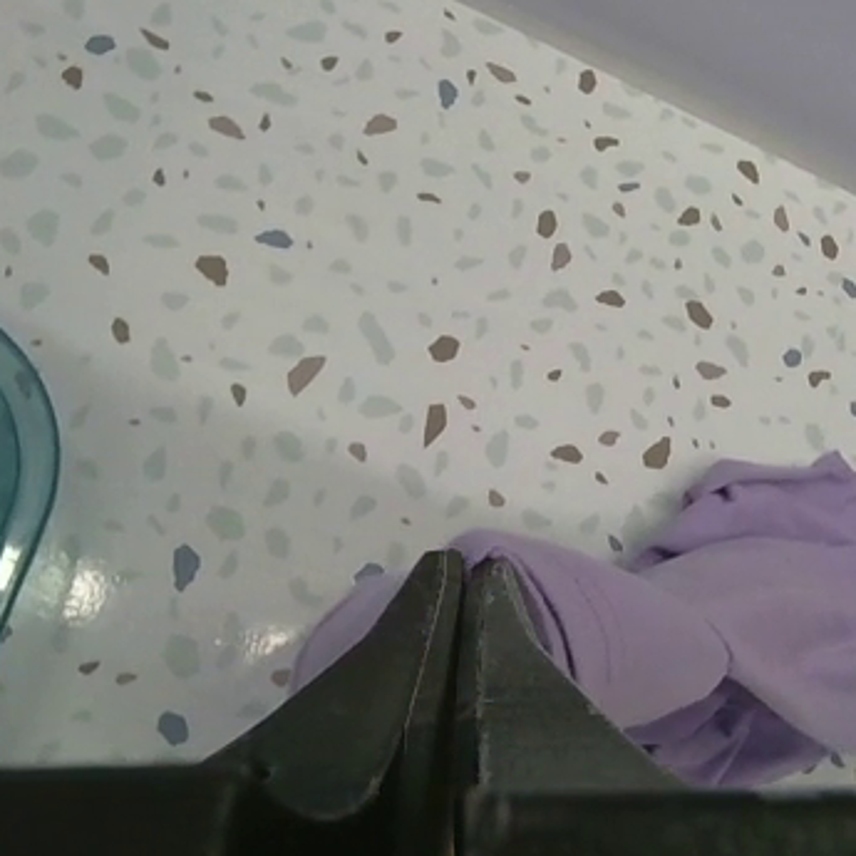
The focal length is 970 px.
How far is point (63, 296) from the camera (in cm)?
47.9
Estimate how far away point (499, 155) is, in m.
0.600
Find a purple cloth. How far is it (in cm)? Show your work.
Position in the image: (820, 606)
Opposite edges: (754, 464), (828, 750)
Size in pixels = √((828 − 754)² + (750 − 464)²) = 295 px
Physical size ≈ 16.0 cm
Depth = focal length × physical size ÷ size in pixels = 970 × 16.0 ÷ 295 = 52.6 cm
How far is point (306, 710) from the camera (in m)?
0.087
